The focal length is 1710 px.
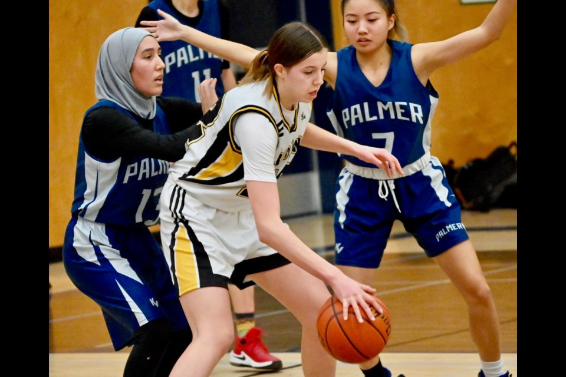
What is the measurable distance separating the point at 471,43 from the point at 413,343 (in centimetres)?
294

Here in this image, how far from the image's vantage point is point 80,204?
6.93 metres

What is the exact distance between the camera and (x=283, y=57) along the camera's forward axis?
6.00 meters

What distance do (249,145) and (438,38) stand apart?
54.5ft

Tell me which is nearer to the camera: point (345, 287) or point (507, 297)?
point (345, 287)

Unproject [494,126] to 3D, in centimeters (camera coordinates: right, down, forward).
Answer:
(282, -83, 2284)

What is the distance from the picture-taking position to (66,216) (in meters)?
17.6

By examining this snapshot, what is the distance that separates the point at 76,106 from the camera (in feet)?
57.7

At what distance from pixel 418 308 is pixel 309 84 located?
18.9 ft

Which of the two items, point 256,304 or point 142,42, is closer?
point 142,42

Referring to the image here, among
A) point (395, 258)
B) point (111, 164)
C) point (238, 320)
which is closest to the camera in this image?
point (111, 164)

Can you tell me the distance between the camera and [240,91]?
20.3 ft

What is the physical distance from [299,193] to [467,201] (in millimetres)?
2302

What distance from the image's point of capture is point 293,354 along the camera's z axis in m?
9.52

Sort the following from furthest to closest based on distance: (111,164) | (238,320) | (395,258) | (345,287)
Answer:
1. (395,258)
2. (238,320)
3. (111,164)
4. (345,287)

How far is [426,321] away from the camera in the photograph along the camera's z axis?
35.5 ft

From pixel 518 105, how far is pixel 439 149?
17490 mm

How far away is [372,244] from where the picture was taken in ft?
24.6

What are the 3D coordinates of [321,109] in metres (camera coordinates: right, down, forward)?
(0.49, -1.00, 21.75)

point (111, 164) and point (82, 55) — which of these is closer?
point (111, 164)

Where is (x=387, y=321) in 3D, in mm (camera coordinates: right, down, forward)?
(363, 463, 5973)

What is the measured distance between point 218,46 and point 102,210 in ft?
3.26

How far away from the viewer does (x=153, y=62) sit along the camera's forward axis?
689 centimetres
